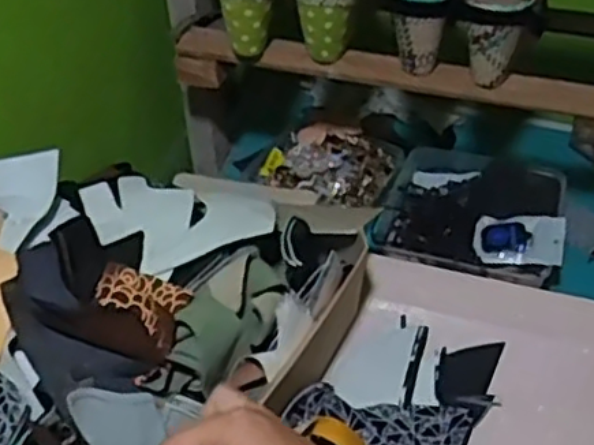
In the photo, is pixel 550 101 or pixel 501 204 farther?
pixel 501 204

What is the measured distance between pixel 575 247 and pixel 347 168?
30.5 centimetres

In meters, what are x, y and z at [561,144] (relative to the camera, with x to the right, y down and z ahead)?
(0.386, -0.114, 1.175)

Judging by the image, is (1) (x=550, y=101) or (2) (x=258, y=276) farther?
(1) (x=550, y=101)

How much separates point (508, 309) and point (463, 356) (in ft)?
0.227

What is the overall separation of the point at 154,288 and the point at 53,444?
0.410 ft

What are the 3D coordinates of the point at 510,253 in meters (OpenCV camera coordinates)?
(0.238, 0.034, 0.902)

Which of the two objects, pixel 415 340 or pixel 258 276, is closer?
pixel 258 276

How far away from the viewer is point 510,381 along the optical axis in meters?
0.698

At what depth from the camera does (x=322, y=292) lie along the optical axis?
0.628 meters

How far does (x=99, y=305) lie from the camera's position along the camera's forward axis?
0.583 metres

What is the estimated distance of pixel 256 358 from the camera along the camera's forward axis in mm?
598

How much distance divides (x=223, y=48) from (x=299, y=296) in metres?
0.368

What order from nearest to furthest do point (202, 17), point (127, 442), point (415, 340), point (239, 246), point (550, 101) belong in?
point (127, 442) → point (239, 246) → point (415, 340) → point (550, 101) → point (202, 17)

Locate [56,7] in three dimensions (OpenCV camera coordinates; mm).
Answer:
(-286, -256, 977)

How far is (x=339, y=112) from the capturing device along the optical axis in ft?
4.045

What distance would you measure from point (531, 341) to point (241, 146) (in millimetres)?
550

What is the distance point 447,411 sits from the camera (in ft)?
2.190

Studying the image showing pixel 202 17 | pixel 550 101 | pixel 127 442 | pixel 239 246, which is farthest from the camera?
pixel 202 17

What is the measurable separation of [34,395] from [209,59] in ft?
1.499

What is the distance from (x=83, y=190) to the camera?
27.83 inches

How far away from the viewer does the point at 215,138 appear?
110.0cm

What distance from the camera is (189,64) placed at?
0.917 m
